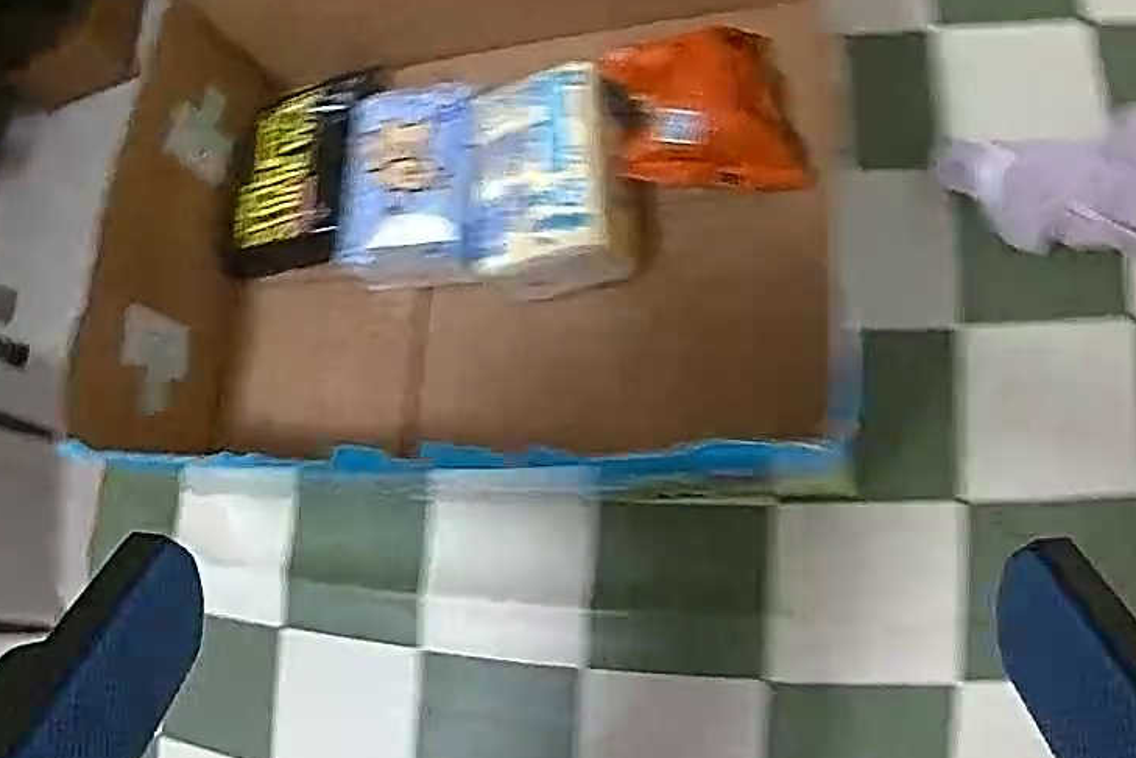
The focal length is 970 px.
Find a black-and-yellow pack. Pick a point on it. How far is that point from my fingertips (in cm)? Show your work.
Where the fingertips would meet: pixel (599, 536), depth ≈ 12.9 cm
Black-and-yellow pack: pixel (293, 178), depth ≈ 48.8 cm
Forward = object depth - fingertip depth = 48.8 - 12.9 = 35.9 cm
Right of the fingertips ≈ -15.7 cm
Down from the fingertips ≈ -8.5 cm
Distance = √(forward² + right² + down²) = √(35.9² + (-15.7)² + (-8.5)²) = 40.1 cm
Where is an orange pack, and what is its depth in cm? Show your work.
Location: (706, 116)
Edges: (688, 28), (719, 188)
Span in pixels = √((719 - 688)² + (188 - 28)²) = 163 px
Actual span ≈ 7.2 cm
Distance = focal length · actual span / span in pixels = 970 · 7.2 / 163 = 42.8 cm
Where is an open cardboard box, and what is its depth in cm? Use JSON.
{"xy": [807, 209], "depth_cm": 42.0}
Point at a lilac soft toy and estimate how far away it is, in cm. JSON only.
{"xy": [1088, 178], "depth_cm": 34.9}
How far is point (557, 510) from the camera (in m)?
0.41
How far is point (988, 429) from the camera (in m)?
0.37
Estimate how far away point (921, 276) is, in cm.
40.0
